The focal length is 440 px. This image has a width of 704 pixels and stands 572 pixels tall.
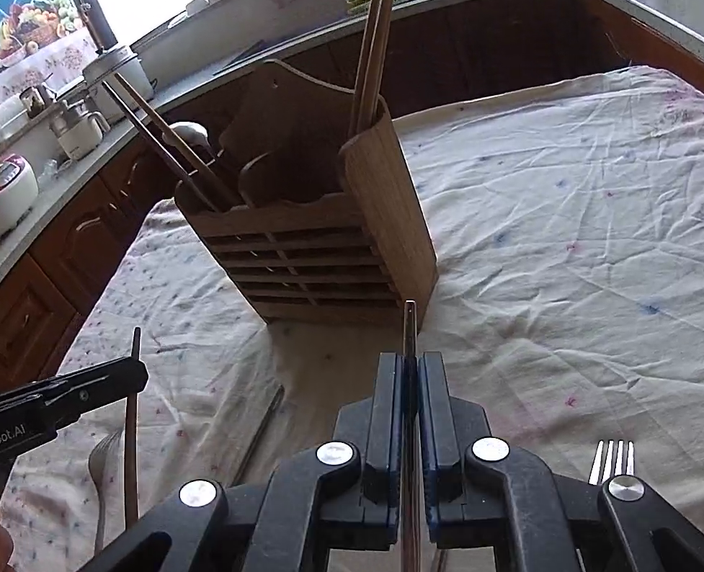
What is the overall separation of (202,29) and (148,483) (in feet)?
6.47

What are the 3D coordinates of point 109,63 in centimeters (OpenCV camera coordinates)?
(-106.2, -89.8, 150.3)

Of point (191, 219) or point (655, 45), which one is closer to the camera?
point (191, 219)

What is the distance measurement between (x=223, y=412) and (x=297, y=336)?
0.272 feet

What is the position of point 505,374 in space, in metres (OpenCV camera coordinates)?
(0.089, 0.053, 0.248)

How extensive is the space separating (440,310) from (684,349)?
6.53 inches

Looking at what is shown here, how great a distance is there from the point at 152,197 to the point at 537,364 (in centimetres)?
144.3

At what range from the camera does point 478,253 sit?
32.7cm

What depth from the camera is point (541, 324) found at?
0.26m

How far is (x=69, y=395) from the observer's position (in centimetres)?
16.7

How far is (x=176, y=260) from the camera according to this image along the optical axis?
0.52 metres

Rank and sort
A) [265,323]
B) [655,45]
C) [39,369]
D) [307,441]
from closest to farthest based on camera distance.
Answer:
[307,441] < [265,323] < [655,45] < [39,369]

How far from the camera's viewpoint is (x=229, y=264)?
1.066 feet

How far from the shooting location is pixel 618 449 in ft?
0.60

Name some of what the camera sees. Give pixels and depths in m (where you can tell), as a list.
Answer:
- metal chopstick [410, 325]
- holder [323, 246]: 0.268 m

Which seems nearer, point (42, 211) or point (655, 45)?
point (655, 45)

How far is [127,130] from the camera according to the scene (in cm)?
132.6

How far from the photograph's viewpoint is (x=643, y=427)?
185 mm
